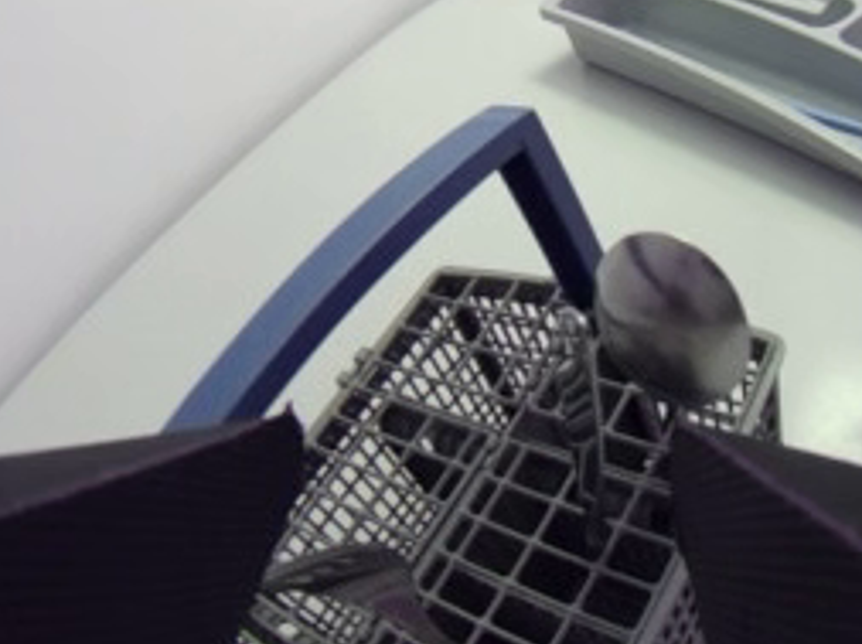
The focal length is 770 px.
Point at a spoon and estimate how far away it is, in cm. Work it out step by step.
Location: (666, 311)
Endpoints: (596, 282), (748, 358)
Size in the image = √((748 − 596)² + (358 − 282)²) = 170 px
Actual size ≈ 4.1 cm
Distance from the camera = focal length × actual size ÷ size in the image = 770 × 4.1 ÷ 170 = 18.6 cm
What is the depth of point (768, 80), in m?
0.557
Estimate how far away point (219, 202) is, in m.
0.676
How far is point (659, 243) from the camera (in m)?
0.169
